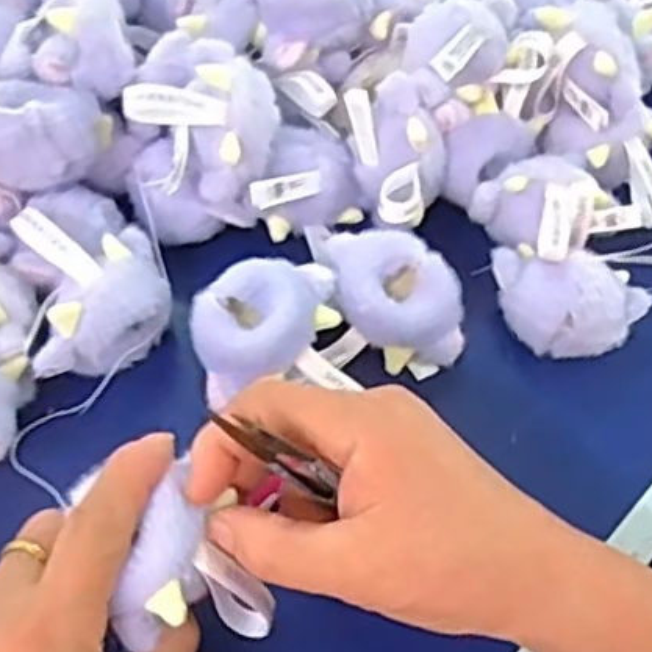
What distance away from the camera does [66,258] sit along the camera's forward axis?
0.41 meters

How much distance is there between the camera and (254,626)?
0.32 m

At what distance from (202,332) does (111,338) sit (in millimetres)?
39

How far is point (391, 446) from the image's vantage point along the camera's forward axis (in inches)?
11.44

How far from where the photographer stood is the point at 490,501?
29.3 centimetres

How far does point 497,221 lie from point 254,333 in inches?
5.32

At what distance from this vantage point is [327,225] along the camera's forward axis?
1.542ft

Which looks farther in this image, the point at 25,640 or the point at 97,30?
the point at 97,30

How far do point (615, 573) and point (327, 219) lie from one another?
0.767ft

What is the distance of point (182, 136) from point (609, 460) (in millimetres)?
244

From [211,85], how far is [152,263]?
84 mm

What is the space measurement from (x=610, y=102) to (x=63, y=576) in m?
0.34

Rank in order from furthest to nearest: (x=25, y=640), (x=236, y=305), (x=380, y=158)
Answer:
(x=380, y=158), (x=236, y=305), (x=25, y=640)

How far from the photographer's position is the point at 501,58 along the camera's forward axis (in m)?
0.46

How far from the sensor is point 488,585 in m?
0.29

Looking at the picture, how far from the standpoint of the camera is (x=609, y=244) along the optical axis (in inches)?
18.36

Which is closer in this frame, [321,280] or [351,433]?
[351,433]

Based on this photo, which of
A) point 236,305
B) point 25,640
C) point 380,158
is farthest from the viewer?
point 380,158

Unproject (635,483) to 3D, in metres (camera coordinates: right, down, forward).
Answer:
(0.138, 0.070, 0.393)

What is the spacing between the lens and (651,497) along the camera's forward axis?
0.39 m

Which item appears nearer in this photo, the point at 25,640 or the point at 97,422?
the point at 25,640

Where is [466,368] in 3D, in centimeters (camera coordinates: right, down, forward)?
(6.7, 2.0, 42.8)

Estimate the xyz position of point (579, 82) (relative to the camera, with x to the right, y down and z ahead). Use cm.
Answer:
(12.6, -12.1, 45.7)
